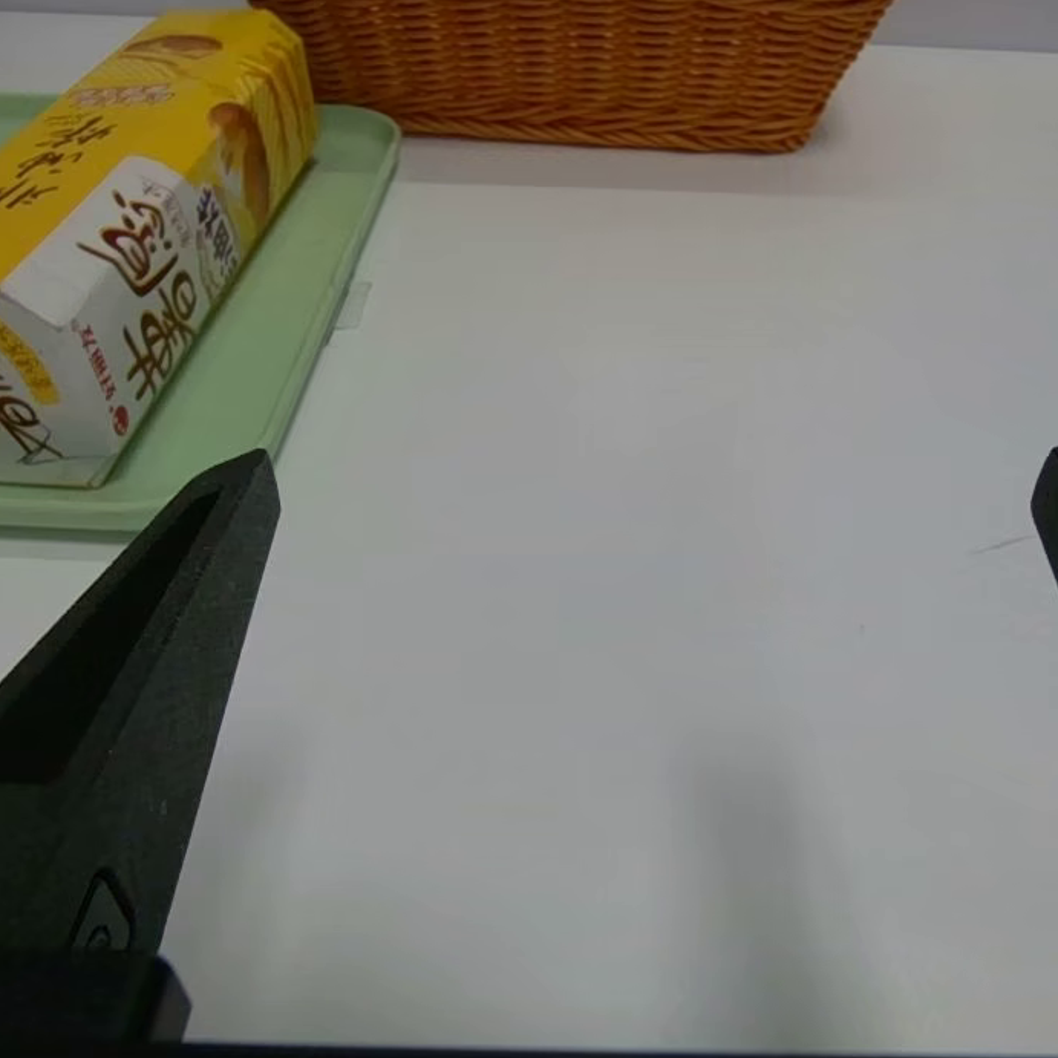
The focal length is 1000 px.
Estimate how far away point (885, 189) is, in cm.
42.5
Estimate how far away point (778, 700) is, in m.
0.228
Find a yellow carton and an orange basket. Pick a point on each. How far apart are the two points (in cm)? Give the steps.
Yellow carton: at (17, 320), depth ≈ 23.0 cm
Orange basket: at (602, 55), depth ≈ 40.7 cm
Gap across the image ≈ 20.3 cm
Depth gap = 40.7 − 23.0 = 17.7 cm
Distance = √(gap across the image² + depth gap²) = √(20.3² + 17.7²) = 26.9 cm
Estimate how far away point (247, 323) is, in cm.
33.0
